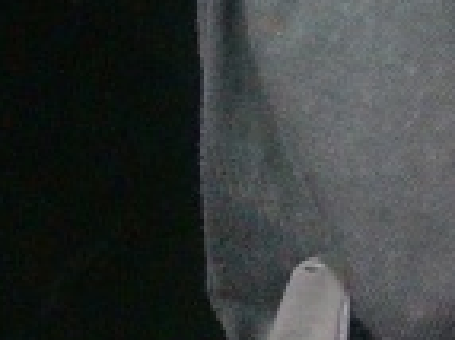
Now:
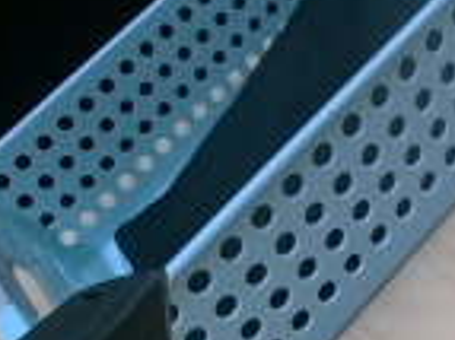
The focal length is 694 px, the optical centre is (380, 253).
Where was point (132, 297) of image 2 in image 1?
on the gripper
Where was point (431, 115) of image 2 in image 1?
out of view
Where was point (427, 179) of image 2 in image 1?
out of view
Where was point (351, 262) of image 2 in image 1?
out of view
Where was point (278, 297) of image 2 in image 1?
out of view
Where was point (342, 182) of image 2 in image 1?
out of view
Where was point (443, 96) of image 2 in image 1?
out of view
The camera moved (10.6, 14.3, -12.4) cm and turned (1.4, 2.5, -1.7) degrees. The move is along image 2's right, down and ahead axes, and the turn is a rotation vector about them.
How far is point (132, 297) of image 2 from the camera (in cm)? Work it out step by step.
Match in image 1: it moves with the camera, so can't triangulate
Depth by eye ≈ 8.7 cm
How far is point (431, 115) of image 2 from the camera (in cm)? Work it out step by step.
Match in image 1: out of view, so can't triangulate
Depth by eye ≈ 26.8 cm
